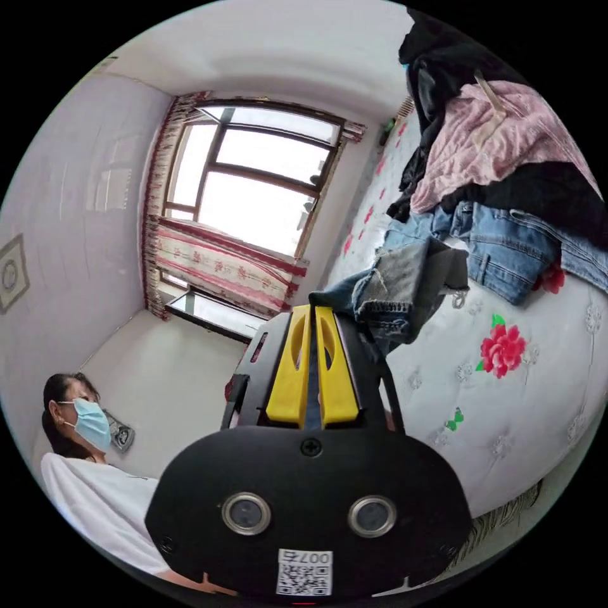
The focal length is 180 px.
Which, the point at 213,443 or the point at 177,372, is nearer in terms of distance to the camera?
the point at 213,443

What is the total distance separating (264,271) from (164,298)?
1725mm

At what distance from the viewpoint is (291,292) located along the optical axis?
2.115m

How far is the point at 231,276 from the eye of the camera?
80.57 inches

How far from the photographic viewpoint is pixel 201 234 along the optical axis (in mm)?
1748

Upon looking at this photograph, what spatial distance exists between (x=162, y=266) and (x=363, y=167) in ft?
9.020

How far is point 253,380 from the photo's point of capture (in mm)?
72

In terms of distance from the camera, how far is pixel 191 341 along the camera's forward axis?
2.193m

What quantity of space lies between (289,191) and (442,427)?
2260mm

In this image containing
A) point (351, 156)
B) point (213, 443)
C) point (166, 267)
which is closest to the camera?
point (213, 443)

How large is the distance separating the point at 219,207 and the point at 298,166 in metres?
1.089

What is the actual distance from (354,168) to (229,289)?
1.989 meters

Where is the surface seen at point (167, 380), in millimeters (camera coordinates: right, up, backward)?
(-1653, -830, -1677)

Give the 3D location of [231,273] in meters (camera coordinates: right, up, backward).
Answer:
(-0.886, 0.451, -2.027)

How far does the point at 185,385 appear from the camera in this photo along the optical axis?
1.739 meters

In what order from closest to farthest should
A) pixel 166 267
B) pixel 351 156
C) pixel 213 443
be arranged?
pixel 213 443, pixel 351 156, pixel 166 267

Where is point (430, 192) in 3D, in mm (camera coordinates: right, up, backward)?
(361, 339, -365)

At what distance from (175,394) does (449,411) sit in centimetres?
236.6

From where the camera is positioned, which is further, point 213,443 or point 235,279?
point 235,279

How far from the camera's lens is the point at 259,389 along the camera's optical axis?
6.8cm

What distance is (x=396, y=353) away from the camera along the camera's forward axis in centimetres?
46.3

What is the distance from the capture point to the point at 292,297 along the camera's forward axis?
2.164 m

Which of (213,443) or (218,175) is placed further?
(218,175)
